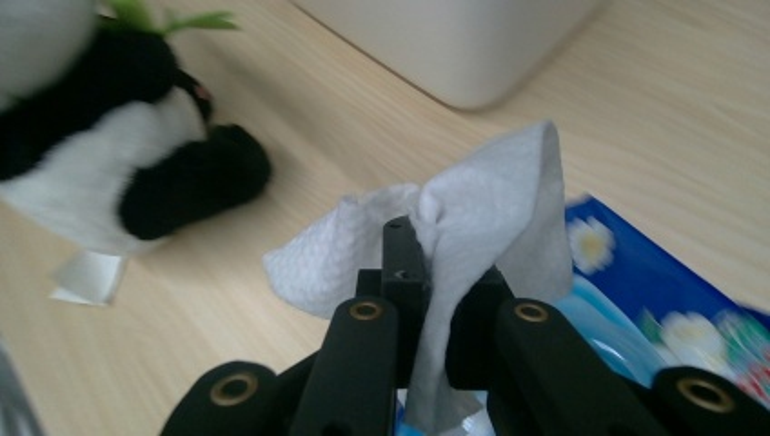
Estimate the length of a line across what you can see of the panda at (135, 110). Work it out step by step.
True size ~ 12.4 cm
Edge pixels: (135, 31), (135, 253)
Size in pixels = 253 - 31 = 222 px
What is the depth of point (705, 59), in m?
0.26
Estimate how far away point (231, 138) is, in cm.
22.9
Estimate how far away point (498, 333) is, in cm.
6.9
